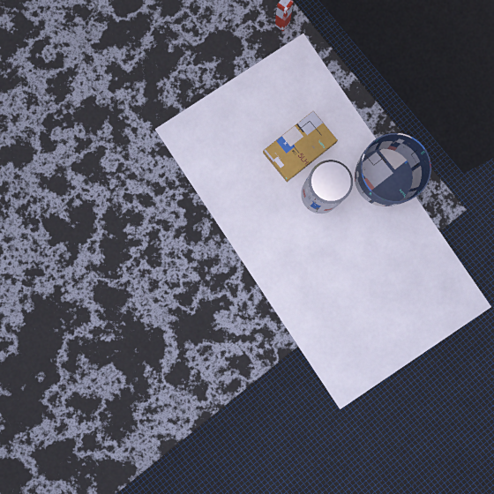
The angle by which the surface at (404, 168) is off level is 0 deg.
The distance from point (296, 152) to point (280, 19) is 222 mm.
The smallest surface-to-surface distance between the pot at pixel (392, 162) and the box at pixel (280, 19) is 250 mm.
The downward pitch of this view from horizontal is 86 deg.
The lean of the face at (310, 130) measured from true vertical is 90 deg.
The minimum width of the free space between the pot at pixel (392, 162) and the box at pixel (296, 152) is 47 mm.
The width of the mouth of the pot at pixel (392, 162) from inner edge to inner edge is 105 mm.
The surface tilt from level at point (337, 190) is 0 deg.
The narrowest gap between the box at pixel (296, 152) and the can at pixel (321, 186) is 18 mm.
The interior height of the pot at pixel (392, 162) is 75 mm.
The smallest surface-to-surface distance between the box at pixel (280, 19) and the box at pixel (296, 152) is 153 mm.
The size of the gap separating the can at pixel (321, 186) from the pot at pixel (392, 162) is 24 mm.
